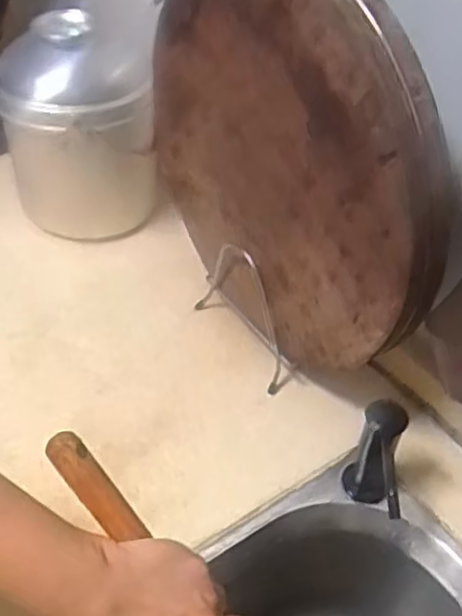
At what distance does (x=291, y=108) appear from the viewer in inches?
20.99

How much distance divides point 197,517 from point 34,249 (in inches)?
17.26

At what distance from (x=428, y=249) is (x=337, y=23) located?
168 mm

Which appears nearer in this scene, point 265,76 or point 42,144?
point 265,76

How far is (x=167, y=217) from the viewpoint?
0.95 meters

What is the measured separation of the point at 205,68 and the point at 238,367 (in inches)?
12.17

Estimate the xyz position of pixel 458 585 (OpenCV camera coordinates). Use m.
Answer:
(0.204, 0.249, 0.578)

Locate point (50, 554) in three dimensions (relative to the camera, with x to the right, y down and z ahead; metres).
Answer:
(-0.100, 0.136, 0.369)

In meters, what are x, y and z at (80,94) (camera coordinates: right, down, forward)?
(-0.172, -0.245, 0.799)

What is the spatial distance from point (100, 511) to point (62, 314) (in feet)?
1.36

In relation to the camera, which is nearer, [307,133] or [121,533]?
[121,533]

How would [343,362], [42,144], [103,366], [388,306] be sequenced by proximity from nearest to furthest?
[388,306]
[343,362]
[103,366]
[42,144]

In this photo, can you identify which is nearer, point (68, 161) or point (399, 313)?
point (399, 313)

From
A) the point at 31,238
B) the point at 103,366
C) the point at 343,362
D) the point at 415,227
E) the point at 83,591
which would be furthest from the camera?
the point at 31,238

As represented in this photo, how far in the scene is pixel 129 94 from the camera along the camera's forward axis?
77.7 cm

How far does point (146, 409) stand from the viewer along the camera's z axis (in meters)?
0.69

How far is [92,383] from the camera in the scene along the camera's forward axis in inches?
27.86

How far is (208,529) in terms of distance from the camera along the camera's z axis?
601 mm

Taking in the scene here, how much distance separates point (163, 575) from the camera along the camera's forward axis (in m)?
0.38

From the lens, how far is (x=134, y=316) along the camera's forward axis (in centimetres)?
78.9

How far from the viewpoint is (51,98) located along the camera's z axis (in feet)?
2.58

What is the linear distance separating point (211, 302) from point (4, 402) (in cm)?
26.1
